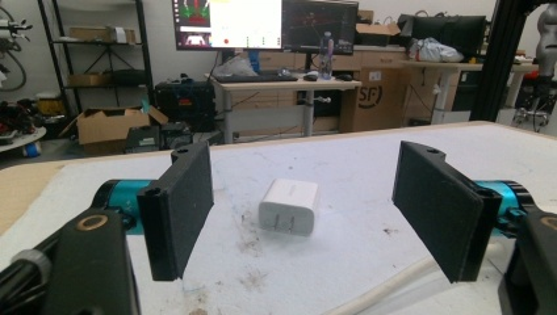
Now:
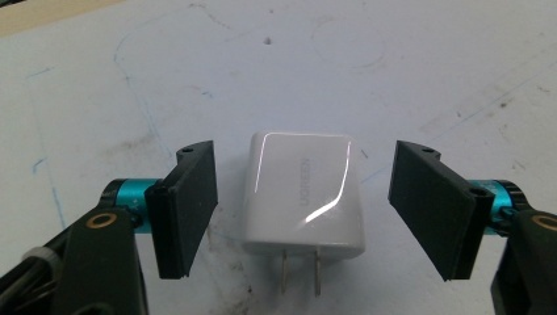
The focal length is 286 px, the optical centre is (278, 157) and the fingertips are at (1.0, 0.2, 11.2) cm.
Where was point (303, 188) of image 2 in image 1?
[290, 192]
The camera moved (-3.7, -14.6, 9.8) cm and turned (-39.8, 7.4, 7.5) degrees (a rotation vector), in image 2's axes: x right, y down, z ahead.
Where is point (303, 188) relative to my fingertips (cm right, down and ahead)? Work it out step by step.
In image 1: (290, 192)
Lens distortion: small
Corrected for the turn = (290, 192) rotated by (39.8, -7.4, -7.5) degrees = (240, -27)
Shift in y = -27 - 188 = -215 px
Pixels from centre = -27 - 157 = -184 px
Depth = (focal length × move down - pixels from centre × move ahead) / shift = (286 × (-14.6) - (-184) × 9.8) / (-215) = (-4175.6 - (-1803.2)) / (-215) = -2372.4 / (-215) = 11.0 cm
Right of the camera = (x - centre x) × depth / focal length = (303 - 278) × 11.0 / 286 = 1.0 cm
Down from the camera = (y - centre y) × depth / focal length = (188 - 157) × 11.0 / 286 = 1.2 cm
Offset = (right, down, depth) - fingertips = (1.0, 1.2, 11.0) - (1.0, 0.2, 11.2) = (0.0, 1.0, -0.2) cm
Is that point where the fingertips would close? yes
